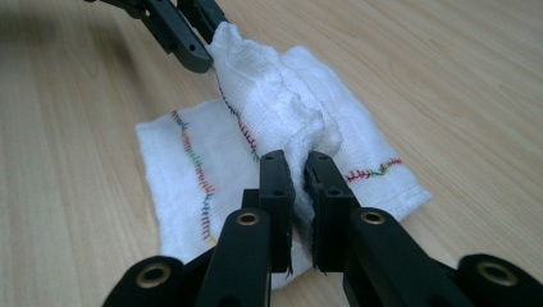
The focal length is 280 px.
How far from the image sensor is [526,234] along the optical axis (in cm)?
16.3

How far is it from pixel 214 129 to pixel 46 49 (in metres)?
0.190

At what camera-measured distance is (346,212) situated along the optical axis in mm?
71

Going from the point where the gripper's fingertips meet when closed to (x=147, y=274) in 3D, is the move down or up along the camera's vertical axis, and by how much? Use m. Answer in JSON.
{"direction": "down", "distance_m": 0.017}

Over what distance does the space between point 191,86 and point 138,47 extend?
7.6 cm

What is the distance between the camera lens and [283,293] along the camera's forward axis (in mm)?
138

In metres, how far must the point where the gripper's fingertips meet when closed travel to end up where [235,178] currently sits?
0.065

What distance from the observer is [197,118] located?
20.2 centimetres

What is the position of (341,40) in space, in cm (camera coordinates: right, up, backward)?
(6.8, 11.0, -26.9)

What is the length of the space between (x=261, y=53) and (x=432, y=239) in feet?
0.461

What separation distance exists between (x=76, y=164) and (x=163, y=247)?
3.45 inches

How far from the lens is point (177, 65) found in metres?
0.241

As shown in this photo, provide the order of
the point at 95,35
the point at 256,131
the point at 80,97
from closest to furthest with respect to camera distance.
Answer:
the point at 256,131 < the point at 80,97 < the point at 95,35

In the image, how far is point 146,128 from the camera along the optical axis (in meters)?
0.196

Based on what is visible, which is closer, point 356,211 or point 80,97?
point 356,211

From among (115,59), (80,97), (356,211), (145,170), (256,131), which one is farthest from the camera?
(115,59)

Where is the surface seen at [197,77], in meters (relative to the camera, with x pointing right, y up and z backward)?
(-0.061, 0.064, -0.233)

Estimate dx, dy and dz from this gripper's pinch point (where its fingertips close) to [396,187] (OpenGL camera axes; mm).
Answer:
(55, -11, -29)

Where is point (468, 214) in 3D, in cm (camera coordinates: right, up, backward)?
(12.0, -3.7, -16.9)

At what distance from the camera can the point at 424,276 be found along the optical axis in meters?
0.049

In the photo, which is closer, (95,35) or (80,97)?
(80,97)

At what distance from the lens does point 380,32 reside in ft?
0.914

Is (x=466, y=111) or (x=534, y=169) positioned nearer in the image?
(x=534, y=169)

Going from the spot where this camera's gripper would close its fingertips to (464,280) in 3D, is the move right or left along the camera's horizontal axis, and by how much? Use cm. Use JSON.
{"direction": "right", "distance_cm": 2.8}

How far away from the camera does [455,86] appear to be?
236 millimetres

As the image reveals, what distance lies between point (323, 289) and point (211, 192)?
8.2cm

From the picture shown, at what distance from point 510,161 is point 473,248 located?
79mm
